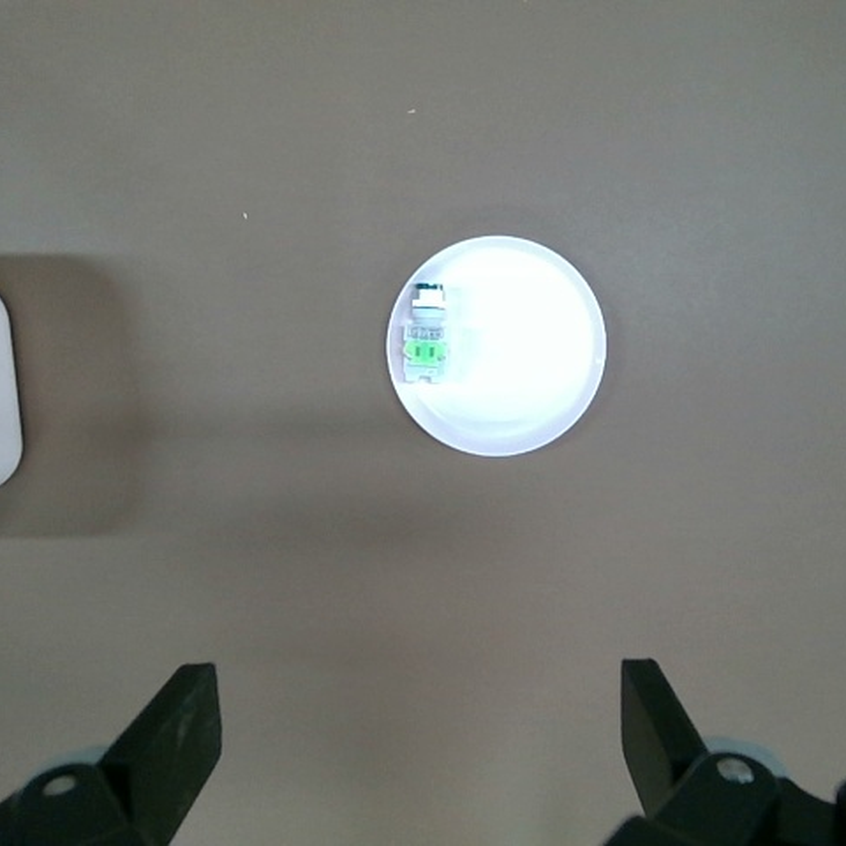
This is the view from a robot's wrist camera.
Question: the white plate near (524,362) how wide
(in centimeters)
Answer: It's about 18.6 cm across.

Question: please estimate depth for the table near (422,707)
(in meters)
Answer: Close to 0.640 m.

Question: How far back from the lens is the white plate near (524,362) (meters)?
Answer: 0.587 m.

